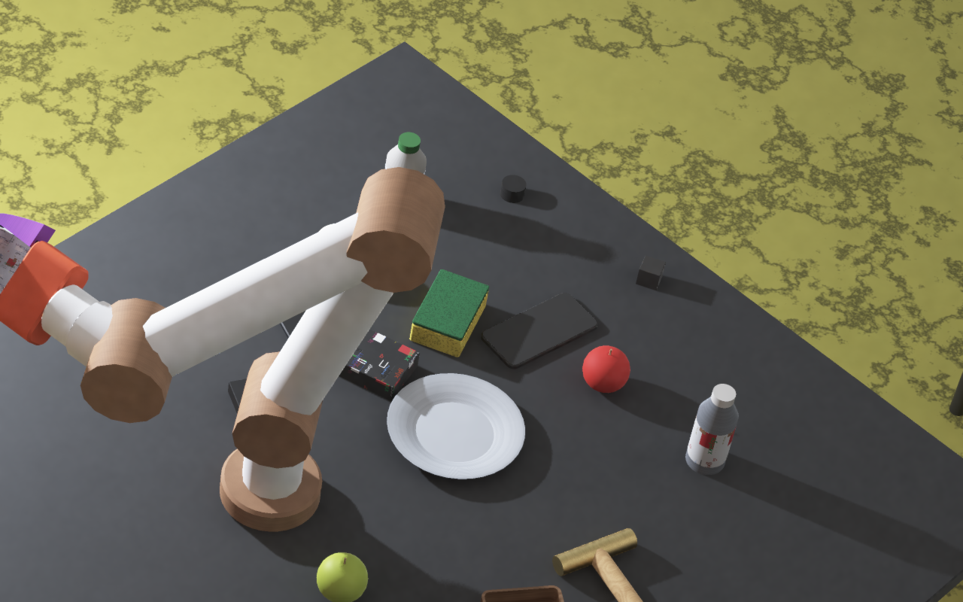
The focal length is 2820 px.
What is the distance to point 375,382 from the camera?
12.123 feet

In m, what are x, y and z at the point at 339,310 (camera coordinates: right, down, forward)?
(-0.164, 0.011, 3.263)

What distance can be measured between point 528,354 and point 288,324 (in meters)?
0.32

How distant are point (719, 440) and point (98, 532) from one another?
800 millimetres

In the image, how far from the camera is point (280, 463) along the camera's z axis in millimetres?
3443

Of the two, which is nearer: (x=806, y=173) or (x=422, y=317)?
(x=422, y=317)

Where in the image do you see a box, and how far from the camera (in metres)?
(381, 365), 3.707 metres

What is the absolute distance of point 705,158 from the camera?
17.392ft

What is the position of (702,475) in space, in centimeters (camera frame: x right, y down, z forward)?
(28.8, 22.8, 368.4)

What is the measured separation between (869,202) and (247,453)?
212.9 cm

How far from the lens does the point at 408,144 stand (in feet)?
12.68

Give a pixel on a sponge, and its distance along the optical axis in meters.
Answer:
[449, 313], 3.772 meters

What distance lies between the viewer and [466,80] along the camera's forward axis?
536.4 centimetres

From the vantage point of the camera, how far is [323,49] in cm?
537.4

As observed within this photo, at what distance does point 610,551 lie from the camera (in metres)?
3.55

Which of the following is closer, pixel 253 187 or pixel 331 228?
pixel 331 228

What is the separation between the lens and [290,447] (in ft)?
11.22

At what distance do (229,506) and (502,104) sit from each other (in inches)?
76.60

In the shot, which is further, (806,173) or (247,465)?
(806,173)
